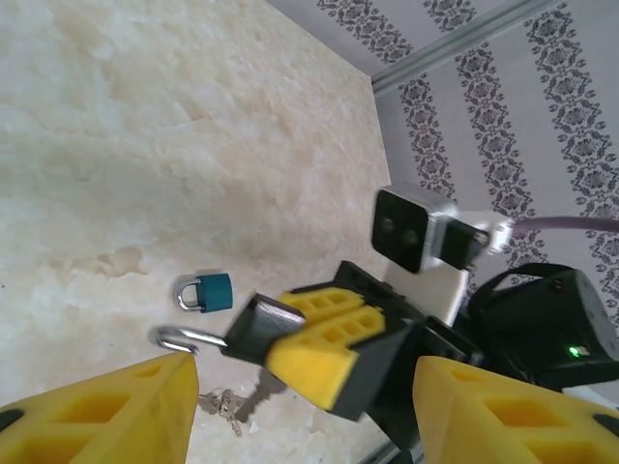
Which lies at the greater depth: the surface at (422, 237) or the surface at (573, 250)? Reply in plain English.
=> The surface at (573, 250) is the more distant one.
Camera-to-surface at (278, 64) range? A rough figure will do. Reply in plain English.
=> The surface at (278, 64) sits about 23 inches away.
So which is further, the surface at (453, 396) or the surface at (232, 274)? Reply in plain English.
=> The surface at (232, 274) is the more distant one.
